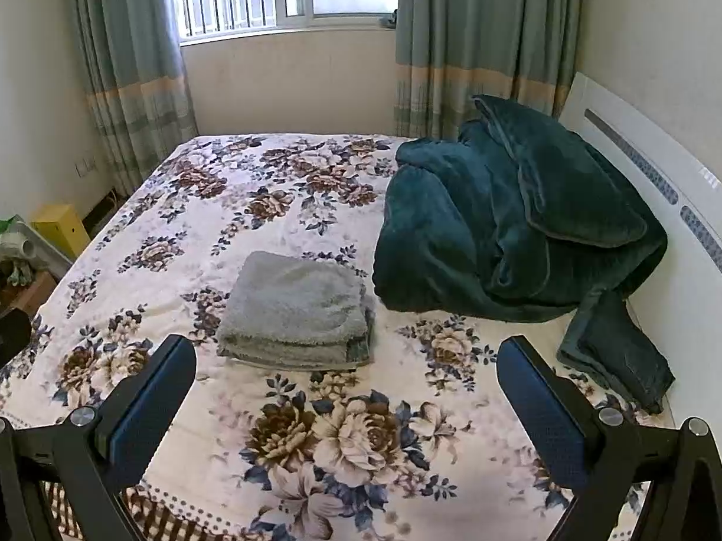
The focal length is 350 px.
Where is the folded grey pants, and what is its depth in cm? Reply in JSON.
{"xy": [298, 305], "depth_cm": 71.1}
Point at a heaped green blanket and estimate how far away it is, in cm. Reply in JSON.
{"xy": [513, 217], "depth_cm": 79.4}
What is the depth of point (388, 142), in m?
1.52
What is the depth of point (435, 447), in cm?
57.6
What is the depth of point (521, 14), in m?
1.28
